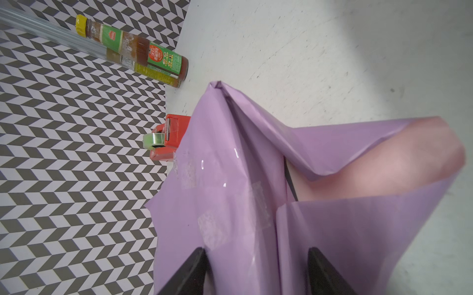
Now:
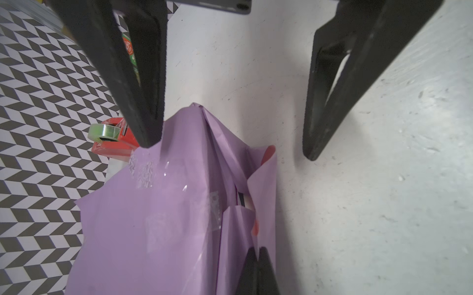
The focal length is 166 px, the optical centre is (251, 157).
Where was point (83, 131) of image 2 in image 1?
[143, 141]
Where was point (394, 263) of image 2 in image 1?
out of view
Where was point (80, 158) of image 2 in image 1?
[145, 164]
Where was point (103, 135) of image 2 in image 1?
[154, 143]
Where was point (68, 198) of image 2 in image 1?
[144, 199]
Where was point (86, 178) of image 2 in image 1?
[153, 180]
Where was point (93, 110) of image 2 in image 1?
[146, 121]
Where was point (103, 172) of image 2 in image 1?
[164, 173]
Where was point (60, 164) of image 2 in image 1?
[133, 172]
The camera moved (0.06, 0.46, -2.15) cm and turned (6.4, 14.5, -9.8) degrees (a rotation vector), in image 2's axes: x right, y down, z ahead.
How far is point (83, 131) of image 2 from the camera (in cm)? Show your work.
Same point in image 1: (143, 141)
Lens distortion: small
Without the rotation = (143, 141) rotated by (-6.4, -14.5, 9.8) degrees = (76, 132)
Disparity in x = 76 - 83 = -7 px, too small to triangulate
Estimated depth ≈ 45.6 cm
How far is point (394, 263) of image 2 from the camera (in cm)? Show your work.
Same point in image 1: out of view, so can't triangulate
Estimated depth ≈ 9.4 cm
